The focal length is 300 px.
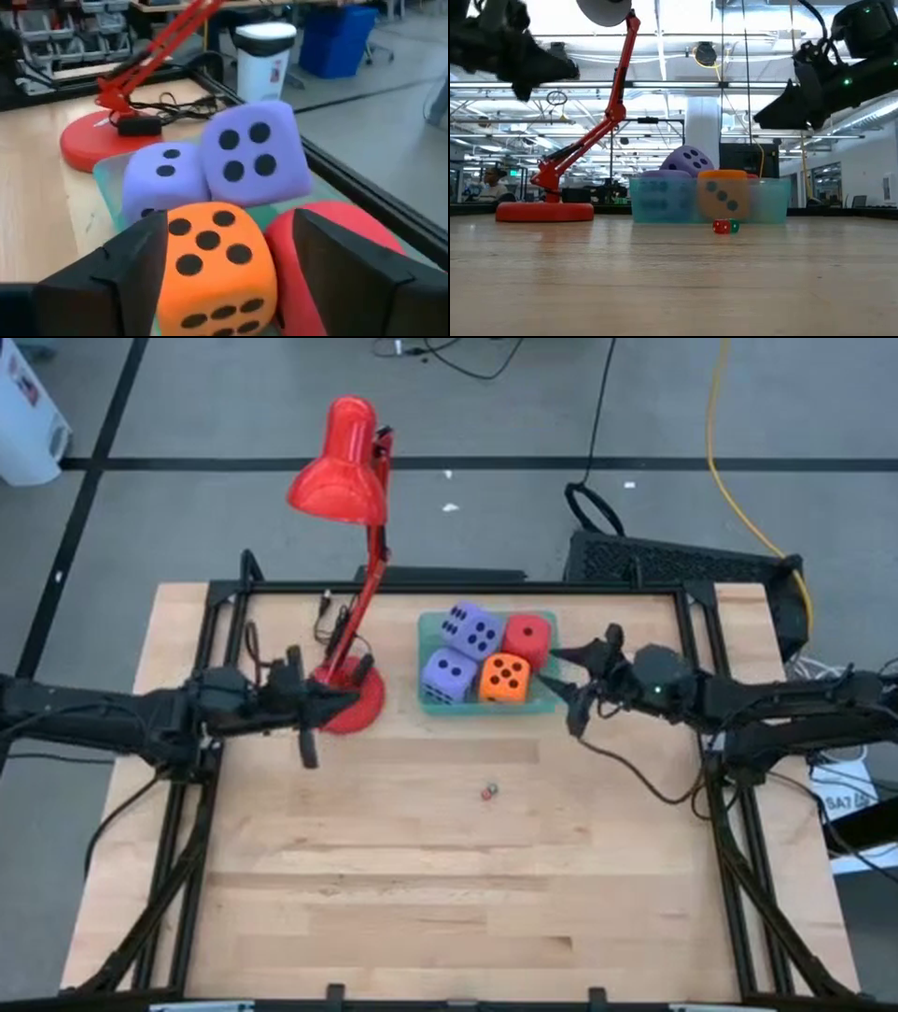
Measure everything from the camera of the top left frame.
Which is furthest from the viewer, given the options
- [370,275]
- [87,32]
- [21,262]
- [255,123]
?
[87,32]

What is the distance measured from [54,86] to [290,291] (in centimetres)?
56.2

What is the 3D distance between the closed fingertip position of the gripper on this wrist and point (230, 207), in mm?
107

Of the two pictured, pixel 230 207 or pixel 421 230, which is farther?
pixel 421 230

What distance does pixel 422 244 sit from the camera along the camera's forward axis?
11.91 inches

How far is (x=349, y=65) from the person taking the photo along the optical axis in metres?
2.925

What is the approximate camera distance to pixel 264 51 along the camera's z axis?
200.7 cm

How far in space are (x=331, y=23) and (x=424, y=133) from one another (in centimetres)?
123.5

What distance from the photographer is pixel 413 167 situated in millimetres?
1817

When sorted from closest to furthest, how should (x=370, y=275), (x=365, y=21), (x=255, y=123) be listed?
(x=370, y=275), (x=255, y=123), (x=365, y=21)

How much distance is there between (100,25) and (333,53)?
6.580 ft

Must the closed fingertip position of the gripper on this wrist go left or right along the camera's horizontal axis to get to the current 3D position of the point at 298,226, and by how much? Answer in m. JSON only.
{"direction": "right", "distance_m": 0.022}

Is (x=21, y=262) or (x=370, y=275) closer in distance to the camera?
(x=370, y=275)

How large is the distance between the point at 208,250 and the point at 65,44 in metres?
2.051

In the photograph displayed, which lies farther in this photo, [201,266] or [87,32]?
[87,32]

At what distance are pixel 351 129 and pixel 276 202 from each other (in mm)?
2103

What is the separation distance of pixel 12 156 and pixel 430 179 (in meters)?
1.951

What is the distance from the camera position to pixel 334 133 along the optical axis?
2099 mm

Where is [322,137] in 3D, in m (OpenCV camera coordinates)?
(0.642, -0.200, 2.047)

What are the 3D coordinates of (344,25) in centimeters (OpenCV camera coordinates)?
(102.3, -121.4, 265.6)

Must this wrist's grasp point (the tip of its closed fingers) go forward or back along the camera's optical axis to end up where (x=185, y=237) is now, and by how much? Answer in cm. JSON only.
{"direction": "forward", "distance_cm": 7.9}

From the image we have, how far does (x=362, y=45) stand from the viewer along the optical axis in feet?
9.336

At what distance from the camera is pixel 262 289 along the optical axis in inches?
7.19

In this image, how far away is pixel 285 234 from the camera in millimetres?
195

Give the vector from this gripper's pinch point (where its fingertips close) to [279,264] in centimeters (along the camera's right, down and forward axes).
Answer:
(3.2, 4.1, 8.2)

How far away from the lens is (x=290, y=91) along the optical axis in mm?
2641

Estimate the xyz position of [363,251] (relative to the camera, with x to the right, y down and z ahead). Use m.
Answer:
(0.033, 0.020, 0.074)
